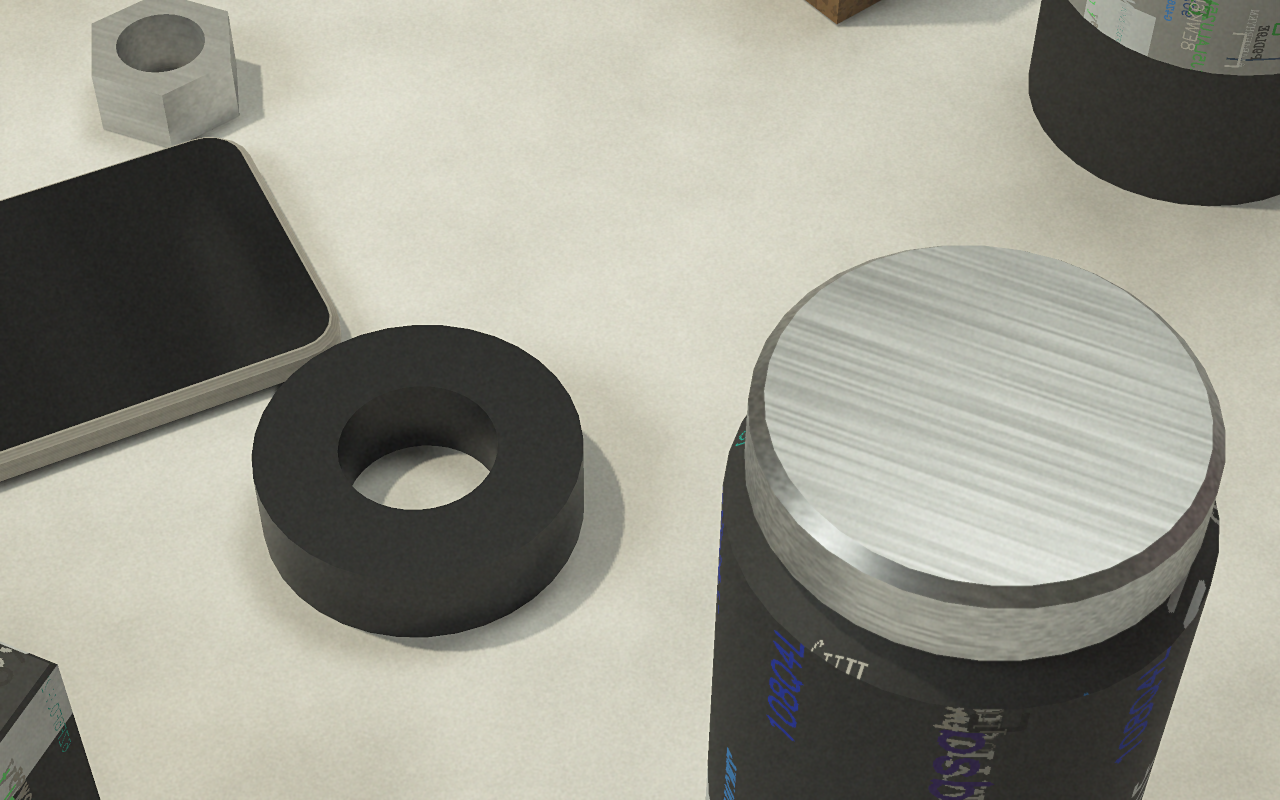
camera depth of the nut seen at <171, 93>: 54.3cm
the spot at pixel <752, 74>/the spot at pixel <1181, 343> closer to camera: The spot at pixel <1181, 343>
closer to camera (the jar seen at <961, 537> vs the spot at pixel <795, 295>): The jar seen at <961, 537>
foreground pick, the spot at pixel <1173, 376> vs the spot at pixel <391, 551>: The spot at pixel <1173, 376>
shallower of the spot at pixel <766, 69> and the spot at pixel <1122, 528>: The spot at pixel <1122, 528>
